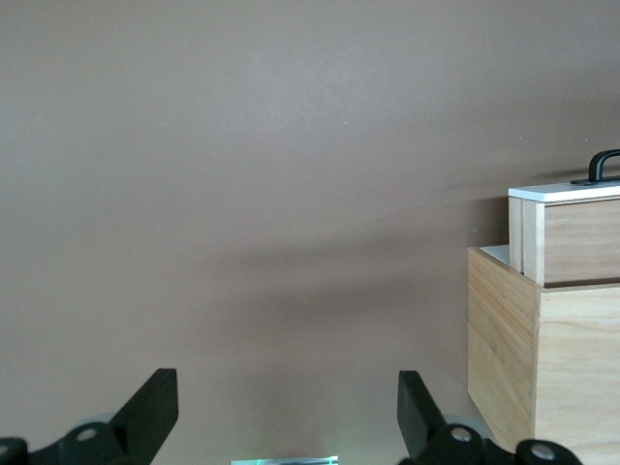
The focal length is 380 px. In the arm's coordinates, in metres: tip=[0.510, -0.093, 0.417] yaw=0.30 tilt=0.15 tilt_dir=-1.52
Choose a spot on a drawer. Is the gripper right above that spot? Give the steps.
Drawer: at (579, 237)
Spot straight below the gripper: (316, 212)
Gap right in the image ≈ 0.319 m
Gap up in the image ≈ -0.013 m
Image right, in the arm's axes = (cos(yaw), sin(yaw)) = (cos(0.30), sin(0.30)) = (0.955, 0.296)
Image up, in the arm's axes = (-sin(yaw), cos(yaw)) = (-0.296, 0.955)
Move = gap right · image right + gap up · image up = 0.319 · (0.955, 0.296) + (-0.013) · (-0.296, 0.955) = (0.308, 0.082) m
New position = tip + move = (0.510, -0.093) + (0.308, 0.082) = (0.818, -0.011) m
Length of the move = √(0.308² + 0.082²) = 0.319 m
Lined up (within 0.02 m)? 0.319 ≥ 0.02, so no
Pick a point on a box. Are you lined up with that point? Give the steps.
Box: at (542, 359)
Spot straight below the gripper: (316, 212)
Gap right in the image ≈ 0.242 m
Gap up in the image ≈ -0.125 m
Image right, in the arm's axes = (cos(yaw), sin(yaw)) = (cos(0.30), sin(0.30)) = (0.955, 0.296)
Image up, in the arm's axes = (-sin(yaw), cos(yaw)) = (-0.296, 0.955)
Move = gap right · image right + gap up · image up = 0.242 · (0.955, 0.296) + (-0.125) · (-0.296, 0.955) = (0.268, -0.048) m
New position = tip + move = (0.510, -0.093) + (0.268, -0.048) = (0.778, -0.141) m
Length of the move = √(0.268² + (-0.048)²) = 0.272 m
Lined up (within 0.02 m)? 0.272 ≥ 0.02, so no
